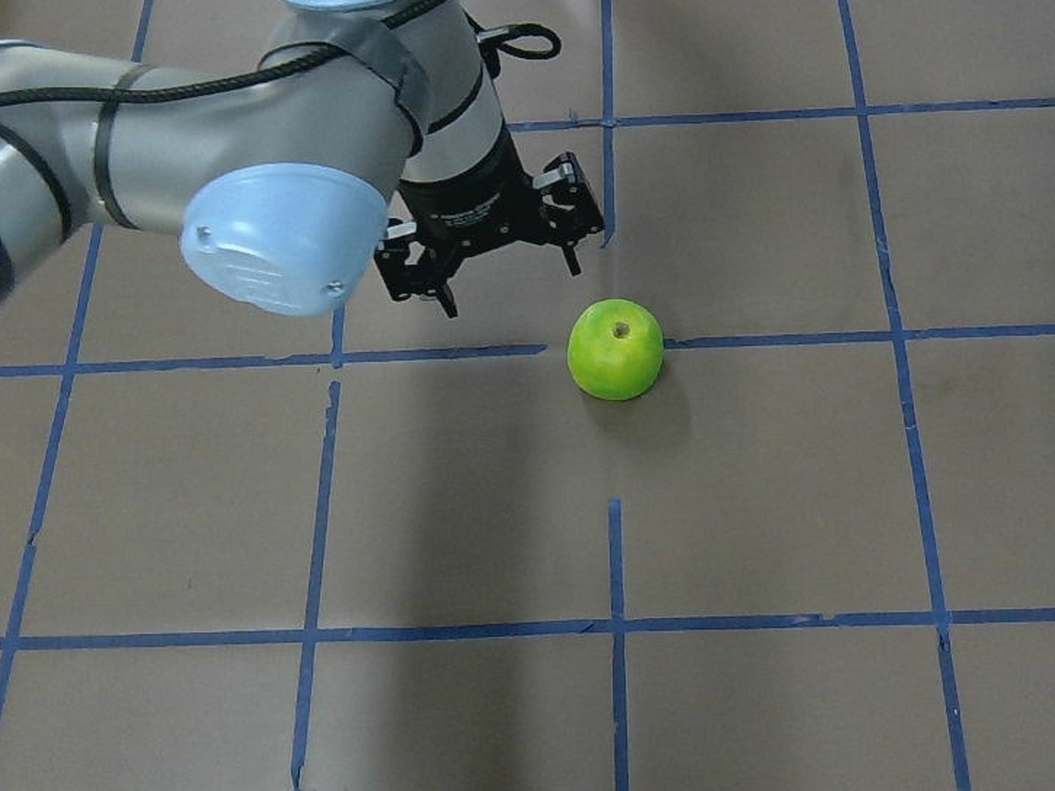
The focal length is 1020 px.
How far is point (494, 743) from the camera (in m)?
0.755
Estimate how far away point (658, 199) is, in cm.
94.5
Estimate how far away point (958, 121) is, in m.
0.959
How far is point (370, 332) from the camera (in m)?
0.902
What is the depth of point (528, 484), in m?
0.837
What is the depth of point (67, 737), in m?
0.772
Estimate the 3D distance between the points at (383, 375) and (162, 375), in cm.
19.9
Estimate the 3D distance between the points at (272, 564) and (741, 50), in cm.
65.1
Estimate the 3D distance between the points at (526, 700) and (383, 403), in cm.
27.6
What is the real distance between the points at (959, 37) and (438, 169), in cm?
66.8
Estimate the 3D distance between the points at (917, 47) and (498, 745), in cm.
75.0
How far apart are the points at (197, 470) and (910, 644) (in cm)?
59.4
